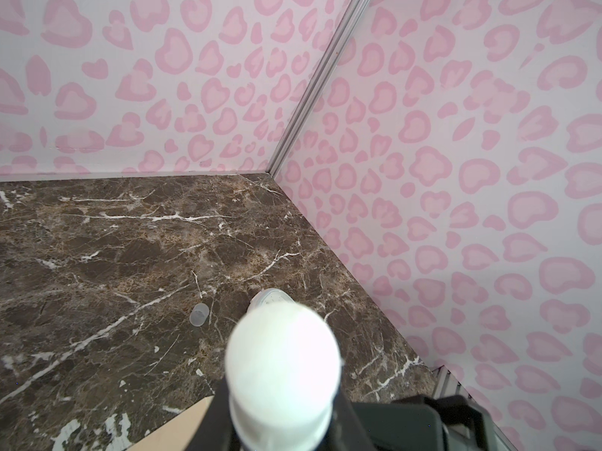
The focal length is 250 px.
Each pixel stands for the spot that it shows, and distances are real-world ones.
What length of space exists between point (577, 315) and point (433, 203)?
31.0 centimetres

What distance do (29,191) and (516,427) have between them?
106.4 cm

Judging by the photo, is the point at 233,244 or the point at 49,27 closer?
the point at 49,27

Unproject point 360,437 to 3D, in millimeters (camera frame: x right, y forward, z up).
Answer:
(15, 66, -50)

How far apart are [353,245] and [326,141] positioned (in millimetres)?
304

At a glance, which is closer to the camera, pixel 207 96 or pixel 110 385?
pixel 110 385

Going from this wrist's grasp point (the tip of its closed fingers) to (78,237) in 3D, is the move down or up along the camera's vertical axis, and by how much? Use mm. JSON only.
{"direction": "up", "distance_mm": 33}

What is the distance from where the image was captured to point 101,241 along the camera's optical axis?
15.41 inches

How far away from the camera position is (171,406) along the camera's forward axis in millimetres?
309

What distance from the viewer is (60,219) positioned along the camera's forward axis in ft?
1.236

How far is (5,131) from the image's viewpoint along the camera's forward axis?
35.6cm

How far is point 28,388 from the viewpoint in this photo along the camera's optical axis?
0.811ft

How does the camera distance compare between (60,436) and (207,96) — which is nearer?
(60,436)

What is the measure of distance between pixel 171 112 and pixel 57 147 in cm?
21.6

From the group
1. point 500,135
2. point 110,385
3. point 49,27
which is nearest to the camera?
point 110,385

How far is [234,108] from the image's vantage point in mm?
627

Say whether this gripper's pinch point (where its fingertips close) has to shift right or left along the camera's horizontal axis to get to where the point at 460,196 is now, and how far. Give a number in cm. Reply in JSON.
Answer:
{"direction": "right", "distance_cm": 36.5}

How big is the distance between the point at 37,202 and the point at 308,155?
65.7 centimetres

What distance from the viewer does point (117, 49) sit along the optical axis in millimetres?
392

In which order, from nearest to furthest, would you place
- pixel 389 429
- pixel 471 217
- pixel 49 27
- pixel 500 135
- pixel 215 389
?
pixel 215 389 < pixel 389 429 < pixel 49 27 < pixel 500 135 < pixel 471 217

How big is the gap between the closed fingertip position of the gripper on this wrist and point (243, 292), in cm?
40.8

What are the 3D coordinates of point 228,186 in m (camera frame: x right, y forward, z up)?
(-0.203, 0.676, 0.098)

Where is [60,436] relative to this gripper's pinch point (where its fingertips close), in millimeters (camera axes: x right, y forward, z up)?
(-241, 147, -156)

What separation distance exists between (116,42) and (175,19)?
0.106m

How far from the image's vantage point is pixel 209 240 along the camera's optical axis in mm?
519

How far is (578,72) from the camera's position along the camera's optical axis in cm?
48.5

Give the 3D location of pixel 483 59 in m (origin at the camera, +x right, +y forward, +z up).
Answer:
(0.366, 0.549, 0.314)
